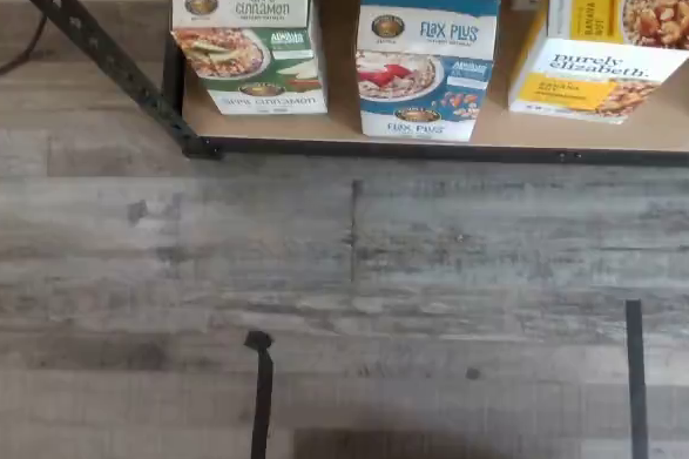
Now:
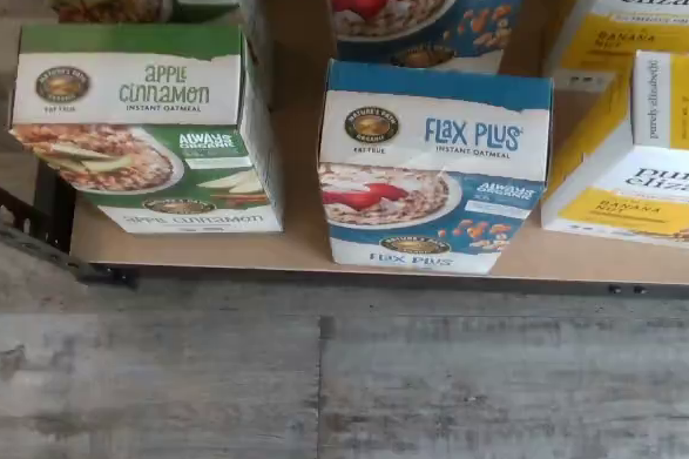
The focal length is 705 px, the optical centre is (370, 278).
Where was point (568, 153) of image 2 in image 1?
[522, 52]
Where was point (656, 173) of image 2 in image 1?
[566, 58]
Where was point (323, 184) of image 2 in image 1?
[358, 66]
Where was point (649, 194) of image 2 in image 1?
[567, 74]
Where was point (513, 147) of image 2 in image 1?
[473, 39]
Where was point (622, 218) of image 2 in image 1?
[557, 97]
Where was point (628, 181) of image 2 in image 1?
[551, 65]
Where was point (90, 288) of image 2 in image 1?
[190, 159]
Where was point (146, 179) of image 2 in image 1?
[245, 67]
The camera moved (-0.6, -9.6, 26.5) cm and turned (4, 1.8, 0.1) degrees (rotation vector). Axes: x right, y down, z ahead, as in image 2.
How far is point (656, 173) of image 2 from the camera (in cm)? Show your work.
In image 1: (566, 58)
Lens distortion: small
Without the rotation = (566, 58) rotated by (-4, -1.8, -0.1) degrees = (539, 112)
Parallax in x = 539 - 656 = -117 px
Pixels from centre = 539 - 370 = 169 px
Depth = (focal length × move right - pixels from centre × move ahead) / parallax = (705 × (-0.6) - 169 × 26.5) / (-117) = (-423 - 4478.5) / (-117) = -4901.5 / (-117) = 41.9 cm
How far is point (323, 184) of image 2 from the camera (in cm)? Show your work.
In image 1: (358, 66)
Lens distortion: small
Without the rotation = (358, 66) rotated by (-4, -1.8, -0.1) degrees = (336, 119)
Parallax in y = 119 - 184 = -65 px
Pixels from centre = 119 - 278 = -159 px
Depth = (focal length × move down - pixels from centre × move ahead) / parallax = (705 × (-9.6) - (-159) × 26.5) / (-65) = (-6768 - (-4213.5)) / (-65) = -2554.5 / (-65) = 39.3 cm
